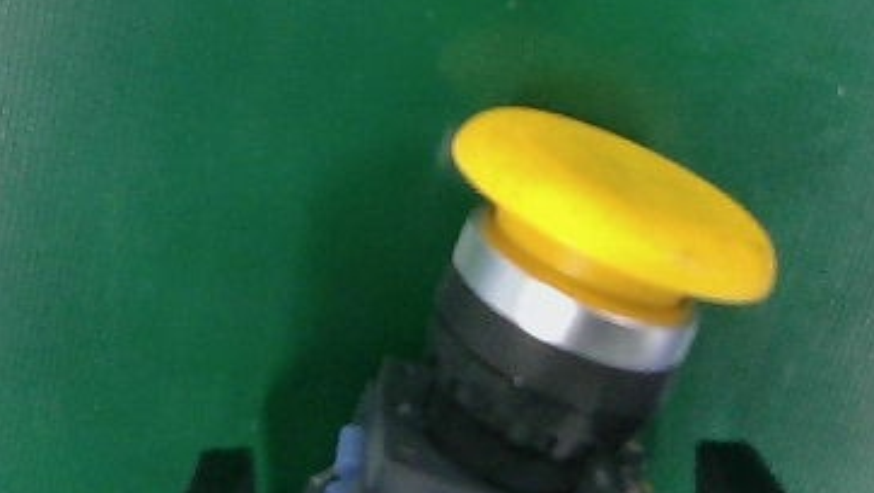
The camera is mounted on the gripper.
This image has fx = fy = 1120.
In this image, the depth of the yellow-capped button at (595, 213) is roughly 0.13m.
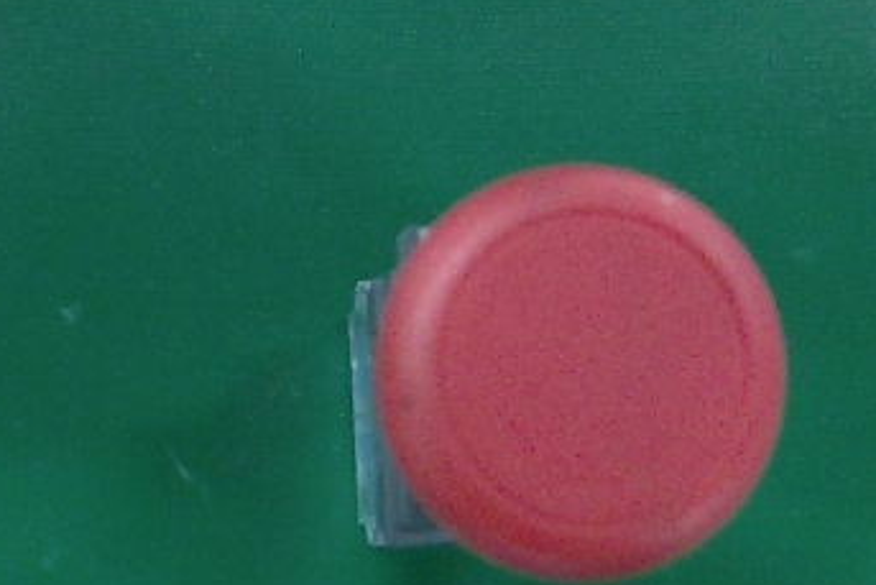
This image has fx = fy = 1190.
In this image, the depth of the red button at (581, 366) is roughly 0.13m.
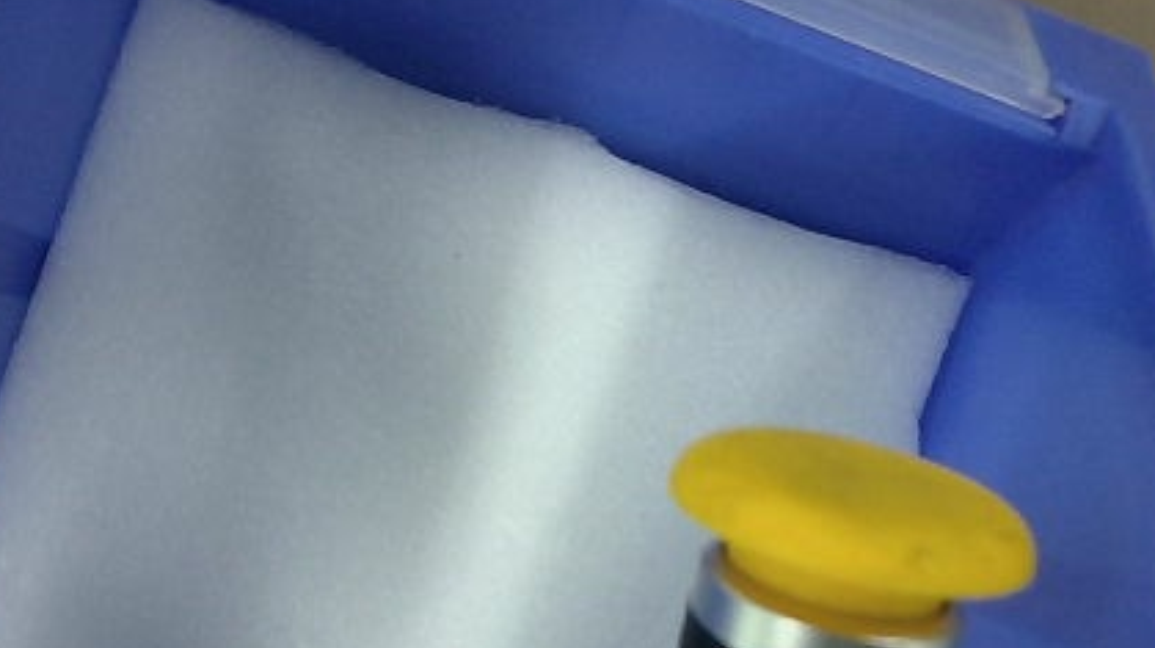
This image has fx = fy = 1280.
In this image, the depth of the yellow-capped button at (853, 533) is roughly 0.13m.
